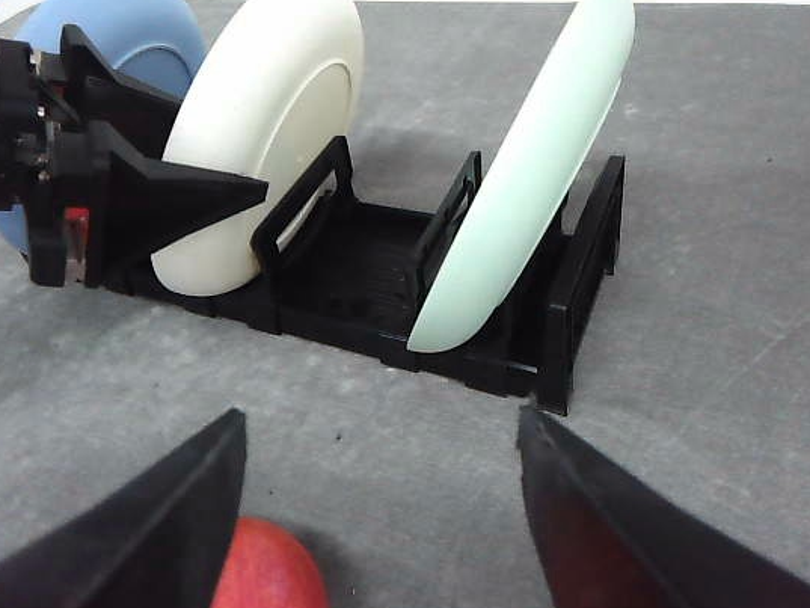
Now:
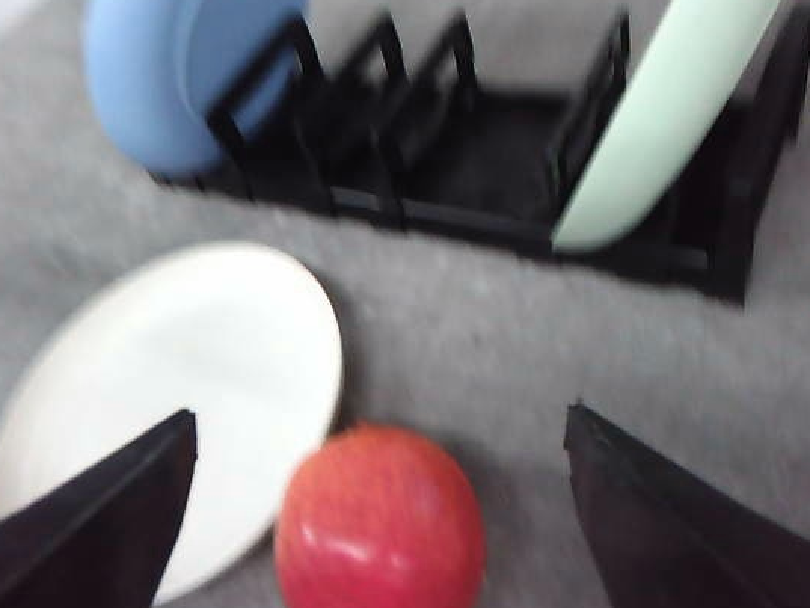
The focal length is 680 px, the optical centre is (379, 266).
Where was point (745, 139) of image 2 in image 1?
[564, 271]
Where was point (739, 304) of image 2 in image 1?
[563, 411]
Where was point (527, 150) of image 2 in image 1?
[394, 263]
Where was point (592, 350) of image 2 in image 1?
[440, 449]
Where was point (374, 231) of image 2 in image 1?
[250, 329]
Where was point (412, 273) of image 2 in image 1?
[283, 371]
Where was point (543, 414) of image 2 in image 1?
[394, 508]
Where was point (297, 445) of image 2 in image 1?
hidden
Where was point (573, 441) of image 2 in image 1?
on the gripper
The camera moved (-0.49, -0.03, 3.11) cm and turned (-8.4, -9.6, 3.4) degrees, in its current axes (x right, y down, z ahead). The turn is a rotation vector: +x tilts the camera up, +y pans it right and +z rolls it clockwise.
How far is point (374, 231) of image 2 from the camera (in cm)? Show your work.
In image 1: (250, 329)
Lens distortion: small
Corrected for the turn = (250, 329) rotated by (8.4, 9.6, -3.4) degrees = (367, 233)
Parallax in x = 367 − 374 = -7 px, too small to triangulate
Depth ≈ 41.1 cm
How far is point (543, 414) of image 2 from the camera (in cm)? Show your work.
In image 1: (394, 508)
Lens distortion: small
Corrected for the turn = (394, 508) rotated by (8.4, 9.6, -3.4) degrees = (518, 399)
Parallax in x = 518 − 543 = -25 px
Pixels from centre = 518 − 379 = 139 px
Depth = (focal length × move right − pixels from centre × move ahead) / parallax = (680 × (-0.49) − 139 × 3.11) / (-25) = (-333.2 − 432.29) / (-25) = -765.49 / (-25) = 30.6 cm
